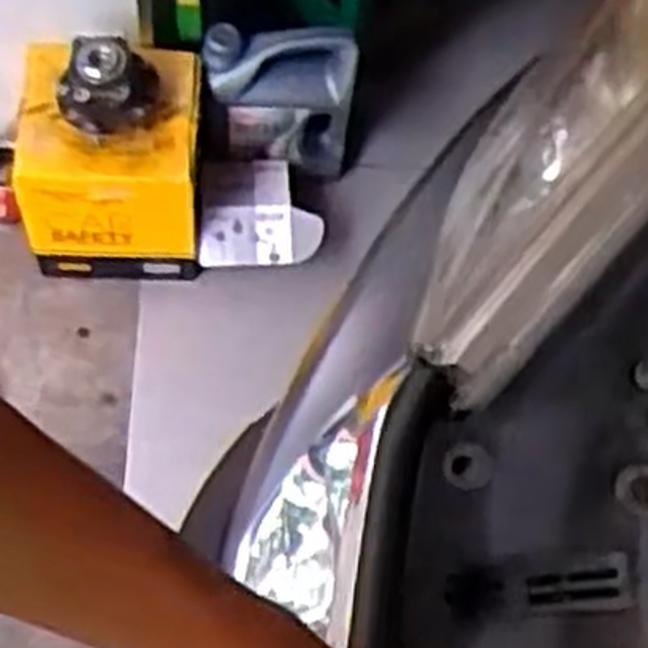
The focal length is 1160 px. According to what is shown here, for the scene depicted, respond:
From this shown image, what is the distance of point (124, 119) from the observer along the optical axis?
138.6cm

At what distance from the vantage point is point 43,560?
44.6cm

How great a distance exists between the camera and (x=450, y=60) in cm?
186.1

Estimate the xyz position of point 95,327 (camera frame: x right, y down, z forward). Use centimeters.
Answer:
(-30.3, 0.5, 153.8)

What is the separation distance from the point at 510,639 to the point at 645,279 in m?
0.211

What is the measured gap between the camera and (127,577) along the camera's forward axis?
44.5cm

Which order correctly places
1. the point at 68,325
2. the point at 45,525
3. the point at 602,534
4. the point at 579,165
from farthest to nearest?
the point at 68,325
the point at 579,165
the point at 602,534
the point at 45,525

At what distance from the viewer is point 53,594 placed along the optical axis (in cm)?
45.2

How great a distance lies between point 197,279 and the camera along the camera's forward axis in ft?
5.295

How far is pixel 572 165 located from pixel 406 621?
0.990 feet

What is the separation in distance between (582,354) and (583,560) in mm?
114

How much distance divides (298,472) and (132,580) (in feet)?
1.152

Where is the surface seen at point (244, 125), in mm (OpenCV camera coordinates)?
(-106, -262, 1568)

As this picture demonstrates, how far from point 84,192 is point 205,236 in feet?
0.639

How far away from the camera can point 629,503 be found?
23.79 inches

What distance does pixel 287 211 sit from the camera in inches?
60.74

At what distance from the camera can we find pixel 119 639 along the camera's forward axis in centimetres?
45.4

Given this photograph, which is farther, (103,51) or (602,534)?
(103,51)

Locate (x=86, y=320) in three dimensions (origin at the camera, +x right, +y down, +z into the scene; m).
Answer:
(-0.317, -0.004, 1.545)

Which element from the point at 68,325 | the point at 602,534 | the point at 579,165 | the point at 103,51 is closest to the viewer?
the point at 602,534

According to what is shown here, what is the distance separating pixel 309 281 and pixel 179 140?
0.297 m

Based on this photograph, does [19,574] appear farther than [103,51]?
No

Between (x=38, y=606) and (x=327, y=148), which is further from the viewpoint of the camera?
(x=327, y=148)
